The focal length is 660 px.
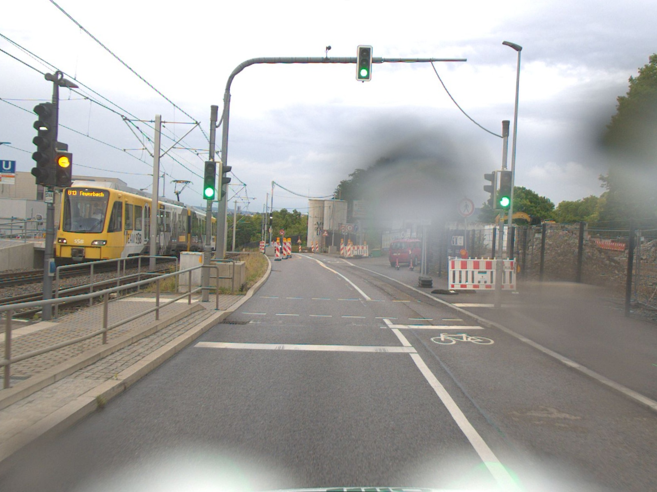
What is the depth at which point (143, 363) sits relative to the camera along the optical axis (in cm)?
757

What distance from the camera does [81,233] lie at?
94.0 feet

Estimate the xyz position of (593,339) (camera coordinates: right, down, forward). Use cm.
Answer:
(416, 140, 1032)

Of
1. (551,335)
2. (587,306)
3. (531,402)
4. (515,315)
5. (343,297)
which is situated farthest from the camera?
(343,297)

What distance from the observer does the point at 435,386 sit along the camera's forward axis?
23.7 feet

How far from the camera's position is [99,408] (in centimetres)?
585

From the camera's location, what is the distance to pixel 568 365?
27.2ft

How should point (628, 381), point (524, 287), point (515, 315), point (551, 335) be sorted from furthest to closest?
point (524, 287) → point (515, 315) → point (551, 335) → point (628, 381)

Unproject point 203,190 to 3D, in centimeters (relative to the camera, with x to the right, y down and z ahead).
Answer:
(-288, -124, 1544)

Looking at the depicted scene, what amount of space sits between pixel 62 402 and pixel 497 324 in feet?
27.7

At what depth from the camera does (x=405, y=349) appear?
31.3 ft

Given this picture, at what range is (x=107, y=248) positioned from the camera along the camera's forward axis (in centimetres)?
2893

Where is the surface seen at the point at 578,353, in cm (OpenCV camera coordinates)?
(341, 140, 897)

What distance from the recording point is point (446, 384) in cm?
729

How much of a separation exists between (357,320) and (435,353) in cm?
401

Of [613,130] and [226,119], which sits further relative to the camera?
[613,130]

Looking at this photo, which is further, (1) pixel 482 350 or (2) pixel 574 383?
(1) pixel 482 350

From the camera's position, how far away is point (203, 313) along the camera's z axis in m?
12.7

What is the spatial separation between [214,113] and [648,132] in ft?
218

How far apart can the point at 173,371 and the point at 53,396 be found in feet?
6.18

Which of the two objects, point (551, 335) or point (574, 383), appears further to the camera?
point (551, 335)

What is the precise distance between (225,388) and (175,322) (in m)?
4.41

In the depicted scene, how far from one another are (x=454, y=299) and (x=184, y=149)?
20.5m
